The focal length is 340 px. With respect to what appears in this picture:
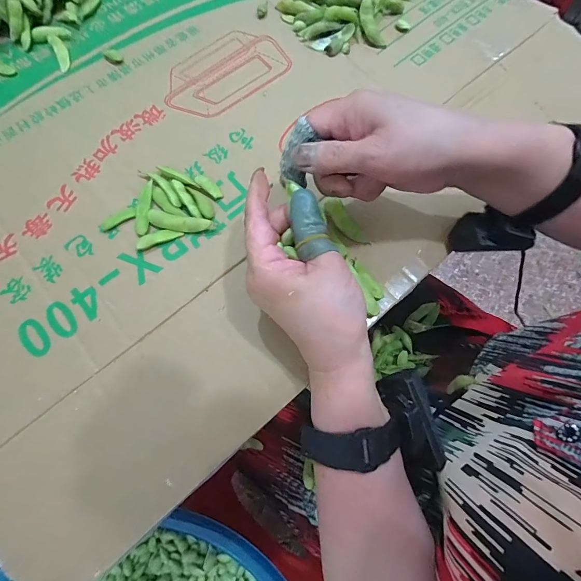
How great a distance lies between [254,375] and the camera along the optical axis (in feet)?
0.892

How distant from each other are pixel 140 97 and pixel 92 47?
95 mm

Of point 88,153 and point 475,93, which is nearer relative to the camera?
point 88,153

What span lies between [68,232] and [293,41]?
1.017 feet

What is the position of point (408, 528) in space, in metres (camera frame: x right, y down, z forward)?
(0.077, 0.155, 0.221)

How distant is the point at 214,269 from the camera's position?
0.299m

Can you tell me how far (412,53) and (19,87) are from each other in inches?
16.32

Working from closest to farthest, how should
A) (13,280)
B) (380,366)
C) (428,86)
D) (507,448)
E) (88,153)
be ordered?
(507,448) < (13,280) < (88,153) < (428,86) < (380,366)

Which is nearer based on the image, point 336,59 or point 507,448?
point 507,448

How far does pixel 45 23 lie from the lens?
0.383 m

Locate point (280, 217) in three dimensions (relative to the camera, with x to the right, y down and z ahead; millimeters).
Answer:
(-8, -54, 253)

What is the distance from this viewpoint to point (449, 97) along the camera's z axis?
0.367 meters

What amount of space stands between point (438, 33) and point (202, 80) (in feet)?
0.870

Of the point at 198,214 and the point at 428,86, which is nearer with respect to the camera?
the point at 198,214

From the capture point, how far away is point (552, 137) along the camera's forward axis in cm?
22.9

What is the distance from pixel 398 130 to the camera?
0.699 feet

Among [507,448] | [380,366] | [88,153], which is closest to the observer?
[507,448]

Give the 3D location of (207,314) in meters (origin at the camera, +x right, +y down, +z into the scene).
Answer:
(-0.070, 0.020, 0.286)

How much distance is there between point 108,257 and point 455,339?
42.9 cm

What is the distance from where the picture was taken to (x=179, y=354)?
0.904 ft

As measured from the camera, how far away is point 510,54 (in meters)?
0.372

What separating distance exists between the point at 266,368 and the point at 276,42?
1.161ft

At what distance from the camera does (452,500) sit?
22.1cm
